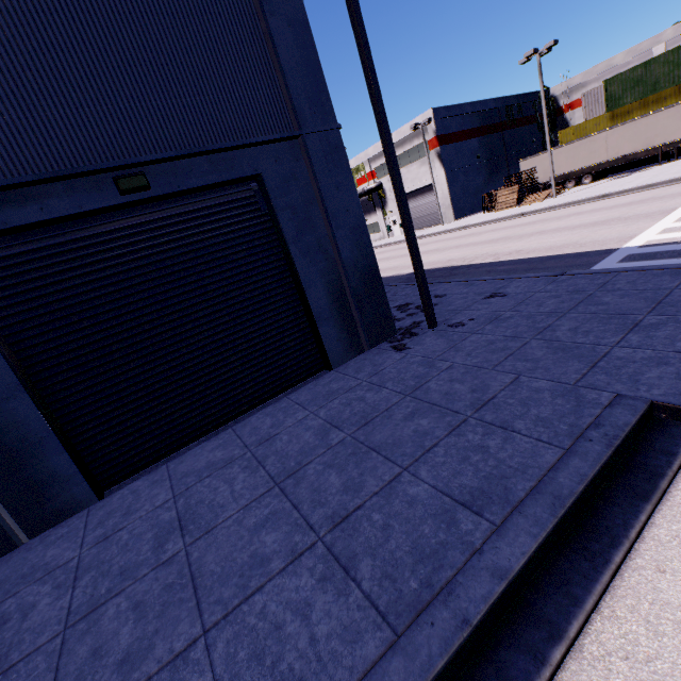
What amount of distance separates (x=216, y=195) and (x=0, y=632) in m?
6.92

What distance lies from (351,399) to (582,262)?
8935 mm

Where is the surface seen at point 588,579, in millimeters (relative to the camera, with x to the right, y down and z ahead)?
(1945, 1870, 2666)

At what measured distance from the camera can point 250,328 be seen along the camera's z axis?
730 cm

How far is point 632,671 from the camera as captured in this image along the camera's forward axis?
7.17 ft

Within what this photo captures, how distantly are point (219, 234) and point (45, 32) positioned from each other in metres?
3.55

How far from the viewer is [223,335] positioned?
23.0 feet

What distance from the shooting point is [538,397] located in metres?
4.61

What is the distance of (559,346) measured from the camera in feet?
18.6

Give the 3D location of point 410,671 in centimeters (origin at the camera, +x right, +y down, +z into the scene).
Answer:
(47, 224, 230)

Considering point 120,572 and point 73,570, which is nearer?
point 120,572

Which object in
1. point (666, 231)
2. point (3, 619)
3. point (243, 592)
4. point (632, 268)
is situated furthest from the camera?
point (666, 231)

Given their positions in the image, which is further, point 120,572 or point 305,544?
point 120,572

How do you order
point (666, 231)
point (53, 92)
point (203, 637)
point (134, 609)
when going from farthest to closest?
point (666, 231) > point (53, 92) > point (134, 609) > point (203, 637)

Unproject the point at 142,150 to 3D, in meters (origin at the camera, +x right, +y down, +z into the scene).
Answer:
(-3.32, -3.18, 5.70)

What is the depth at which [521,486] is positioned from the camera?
340 centimetres

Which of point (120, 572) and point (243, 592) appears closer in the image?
point (243, 592)

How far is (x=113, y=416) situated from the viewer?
6.14 m

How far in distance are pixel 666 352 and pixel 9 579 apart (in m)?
9.40

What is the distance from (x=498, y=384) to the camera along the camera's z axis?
17.1ft

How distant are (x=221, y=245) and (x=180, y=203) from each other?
1.01 meters

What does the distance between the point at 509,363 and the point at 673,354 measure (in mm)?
1993

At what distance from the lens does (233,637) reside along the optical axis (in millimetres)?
2914
